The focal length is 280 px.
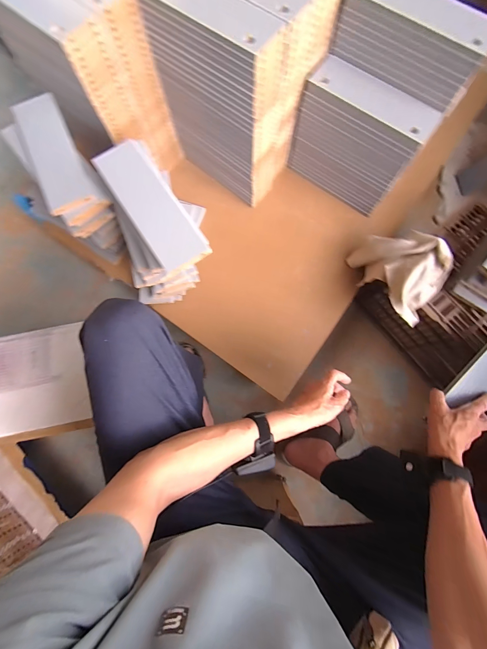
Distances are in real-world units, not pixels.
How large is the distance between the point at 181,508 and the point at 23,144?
2.334 ft

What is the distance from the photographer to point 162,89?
62.7 centimetres

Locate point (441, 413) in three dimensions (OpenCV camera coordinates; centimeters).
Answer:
(35.6, 16.0, 50.2)

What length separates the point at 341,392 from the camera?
0.531 meters

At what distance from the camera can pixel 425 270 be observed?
593mm

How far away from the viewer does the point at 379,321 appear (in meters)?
0.810

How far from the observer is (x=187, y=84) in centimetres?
57.7

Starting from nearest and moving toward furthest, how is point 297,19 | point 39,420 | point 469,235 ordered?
1. point 297,19
2. point 39,420
3. point 469,235

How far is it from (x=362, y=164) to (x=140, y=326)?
0.639 m

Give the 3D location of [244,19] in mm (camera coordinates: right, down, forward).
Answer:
(1, -482, 440)

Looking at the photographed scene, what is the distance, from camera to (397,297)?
59.5 cm

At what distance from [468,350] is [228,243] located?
63.5 centimetres

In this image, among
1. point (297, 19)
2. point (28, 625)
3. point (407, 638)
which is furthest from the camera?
point (297, 19)

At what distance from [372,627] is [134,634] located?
348 mm

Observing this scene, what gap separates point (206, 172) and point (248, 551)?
84.8 cm

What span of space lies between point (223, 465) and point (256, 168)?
63.1cm

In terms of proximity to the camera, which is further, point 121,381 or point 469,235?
point 469,235

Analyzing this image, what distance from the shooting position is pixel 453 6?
1.503 feet

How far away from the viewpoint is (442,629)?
0.319 meters

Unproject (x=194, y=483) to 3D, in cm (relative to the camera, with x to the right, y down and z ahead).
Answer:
(-6.5, 21.0, 36.8)

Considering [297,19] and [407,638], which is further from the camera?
[297,19]

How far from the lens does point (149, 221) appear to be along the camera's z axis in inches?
18.92
